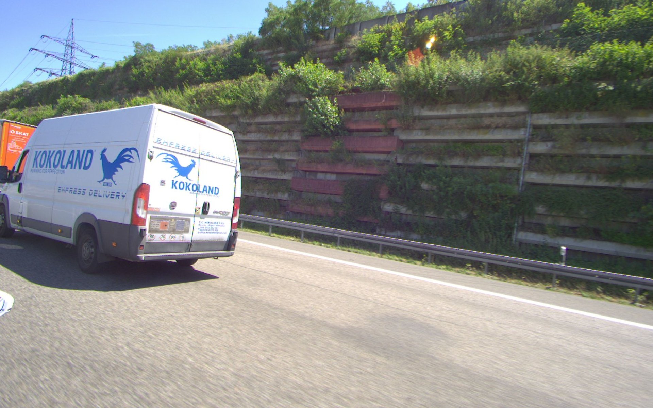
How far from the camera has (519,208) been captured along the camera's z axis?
13.8 metres

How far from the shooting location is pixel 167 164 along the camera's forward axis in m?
4.54

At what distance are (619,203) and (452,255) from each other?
6560 millimetres

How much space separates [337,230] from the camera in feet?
57.9

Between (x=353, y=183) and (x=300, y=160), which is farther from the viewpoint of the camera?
(x=300, y=160)

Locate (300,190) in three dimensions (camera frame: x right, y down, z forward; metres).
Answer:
(-1.62, -1.32, 20.04)

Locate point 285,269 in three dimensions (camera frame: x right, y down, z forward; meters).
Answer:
(-1.03, 1.32, 8.09)

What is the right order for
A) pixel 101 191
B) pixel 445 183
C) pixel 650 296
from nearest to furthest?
pixel 101 191 < pixel 650 296 < pixel 445 183

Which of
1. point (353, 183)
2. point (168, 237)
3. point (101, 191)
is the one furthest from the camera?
point (353, 183)

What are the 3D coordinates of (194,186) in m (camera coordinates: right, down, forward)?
(-1.70, -0.33, 4.25)

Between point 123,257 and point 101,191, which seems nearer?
point 123,257

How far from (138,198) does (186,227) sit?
3.58ft

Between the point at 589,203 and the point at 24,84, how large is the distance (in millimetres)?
93759

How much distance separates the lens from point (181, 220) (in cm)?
427

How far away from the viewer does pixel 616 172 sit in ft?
41.5

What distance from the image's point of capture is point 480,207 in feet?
47.6

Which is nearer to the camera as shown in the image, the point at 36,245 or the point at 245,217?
the point at 245,217

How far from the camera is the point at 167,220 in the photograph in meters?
4.42

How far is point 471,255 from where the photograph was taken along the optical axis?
11760 mm

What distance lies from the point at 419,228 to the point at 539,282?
5294 millimetres

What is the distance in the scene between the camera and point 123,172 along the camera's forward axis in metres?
5.06

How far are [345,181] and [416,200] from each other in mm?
4144

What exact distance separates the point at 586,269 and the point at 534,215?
155 inches
